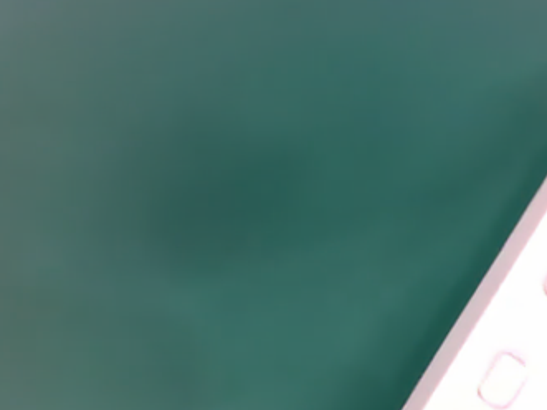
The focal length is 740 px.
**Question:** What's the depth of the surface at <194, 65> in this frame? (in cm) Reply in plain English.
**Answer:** The scene depth at the surface at <194, 65> is 26.8 cm.

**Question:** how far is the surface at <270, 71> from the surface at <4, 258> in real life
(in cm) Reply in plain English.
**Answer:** A straight line from the surface at <4, 258> to the surface at <270, 71> would be 11.4 cm long.

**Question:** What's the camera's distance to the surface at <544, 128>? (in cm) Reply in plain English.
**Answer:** The surface at <544, 128> is at a depth of 26.1 cm.

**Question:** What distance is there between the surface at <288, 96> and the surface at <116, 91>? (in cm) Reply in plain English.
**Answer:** The actual distance between the surface at <288, 96> and the surface at <116, 91> is close to 5.9 cm.

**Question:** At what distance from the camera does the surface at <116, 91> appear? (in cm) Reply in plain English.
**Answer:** The camera is separated from the surface at <116, 91> by 27.0 cm.

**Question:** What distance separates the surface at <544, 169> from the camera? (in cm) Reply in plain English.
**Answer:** The surface at <544, 169> has a depth from the camera of 26.2 cm.

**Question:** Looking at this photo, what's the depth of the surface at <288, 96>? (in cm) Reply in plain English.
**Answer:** Looking through the camera, the surface at <288, 96> is about 26.6 cm away.

